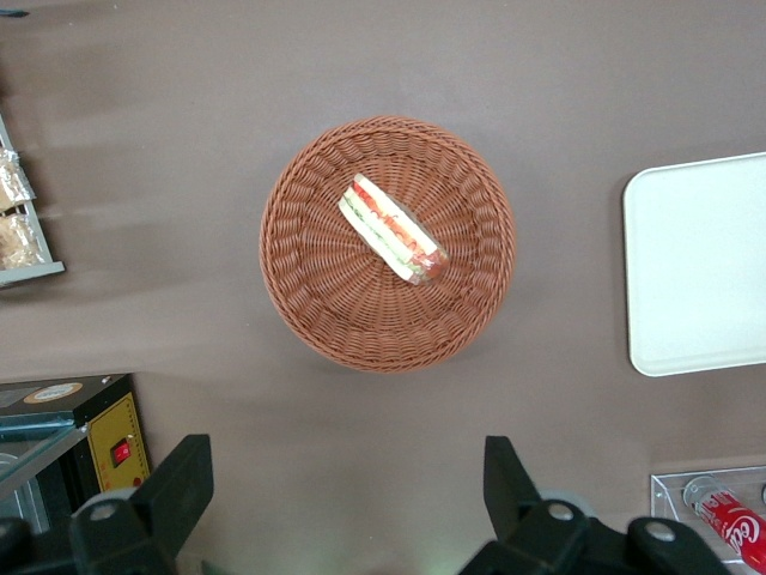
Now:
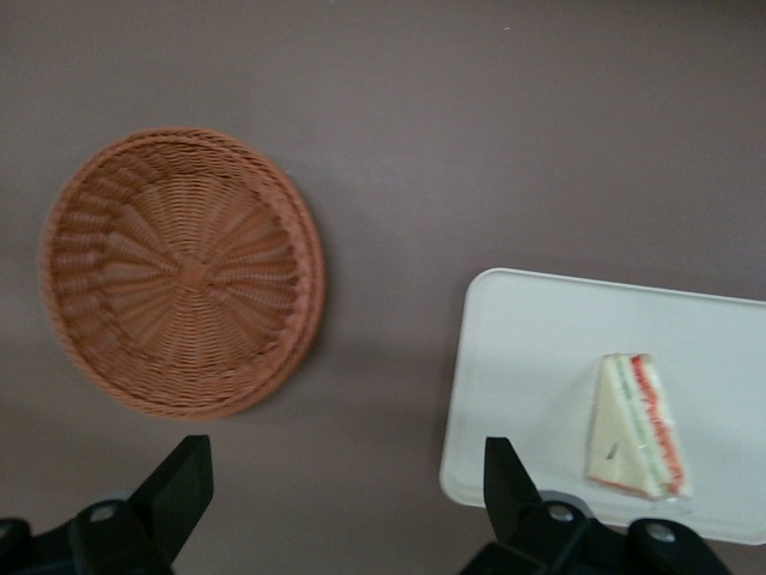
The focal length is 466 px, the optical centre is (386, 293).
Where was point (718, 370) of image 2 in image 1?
out of view
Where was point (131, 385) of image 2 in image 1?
[361, 352]
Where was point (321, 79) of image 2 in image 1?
[452, 44]
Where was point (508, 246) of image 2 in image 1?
[649, 148]
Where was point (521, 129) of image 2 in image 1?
[642, 39]
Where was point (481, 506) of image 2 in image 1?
[668, 374]
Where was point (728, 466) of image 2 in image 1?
out of view
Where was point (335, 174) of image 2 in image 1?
[484, 126]
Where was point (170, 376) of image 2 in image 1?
[386, 338]
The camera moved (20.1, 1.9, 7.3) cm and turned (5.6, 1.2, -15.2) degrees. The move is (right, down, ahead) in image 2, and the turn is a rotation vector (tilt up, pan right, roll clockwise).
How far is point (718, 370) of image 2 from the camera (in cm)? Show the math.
Match in image 1: out of view, so can't triangulate
Estimated depth ≈ 49.7 cm
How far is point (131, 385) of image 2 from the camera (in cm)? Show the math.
Match in image 1: (361, 352)
Lens distortion: small
With the camera's turn undone = (361, 352) rotated by (-5.6, -1.2, 15.2) degrees = (330, 388)
Disparity in x = 330 - 131 = 199 px
Pixels from centre = 330 - 386 = -56 px
Depth = (focal length * move right - pixels from centre * move ahead) / disparity = (466 * 20.1 - (-56) * 7.3) / 199 = (9366.6 - (-408.8)) / 199 = 9775.4 / 199 = 49.1 cm
